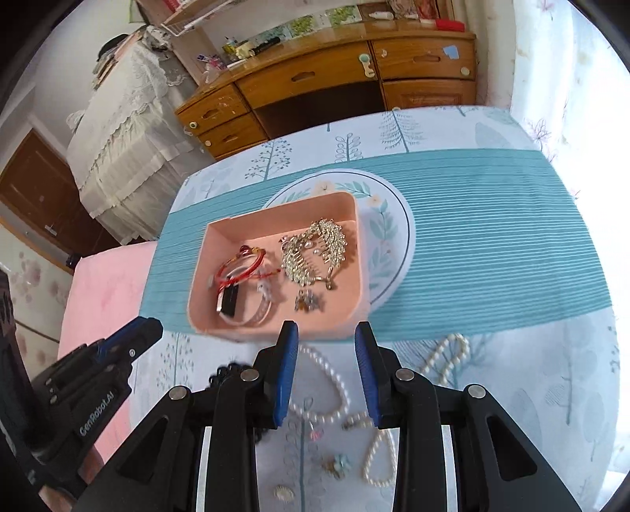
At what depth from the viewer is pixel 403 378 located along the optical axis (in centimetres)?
7.6

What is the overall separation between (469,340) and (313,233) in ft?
0.607

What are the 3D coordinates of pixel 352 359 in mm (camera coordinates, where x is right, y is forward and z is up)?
(24, 197, -75)

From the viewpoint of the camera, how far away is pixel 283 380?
0.265ft

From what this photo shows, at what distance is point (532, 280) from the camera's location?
6.49 inches

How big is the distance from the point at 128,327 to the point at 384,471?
232 millimetres

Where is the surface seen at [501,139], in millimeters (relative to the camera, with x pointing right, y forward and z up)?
(253, 238, 190)

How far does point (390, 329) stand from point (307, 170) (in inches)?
9.45

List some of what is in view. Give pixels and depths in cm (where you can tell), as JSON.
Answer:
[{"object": "flower earring", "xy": [338, 465], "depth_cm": 15.8}, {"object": "red cord bracelet", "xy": [240, 268]}, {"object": "rhinestone leaf hair comb", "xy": [315, 256], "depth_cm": 25.0}, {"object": "small brooch", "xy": [309, 302], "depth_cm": 22.1}, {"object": "pearl necklace", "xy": [335, 382]}, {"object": "round stud", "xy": [282, 492]}]

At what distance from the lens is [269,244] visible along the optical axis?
0.279 meters

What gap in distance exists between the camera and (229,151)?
3.196 ft

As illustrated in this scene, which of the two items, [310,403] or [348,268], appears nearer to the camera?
[310,403]

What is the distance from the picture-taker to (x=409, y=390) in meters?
0.069

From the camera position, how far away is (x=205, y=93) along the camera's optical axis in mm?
670

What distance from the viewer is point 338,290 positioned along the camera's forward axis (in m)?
0.226

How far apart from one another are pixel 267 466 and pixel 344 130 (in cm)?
45.2

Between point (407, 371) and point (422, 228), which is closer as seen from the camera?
point (407, 371)

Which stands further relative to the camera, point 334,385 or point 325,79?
point 325,79
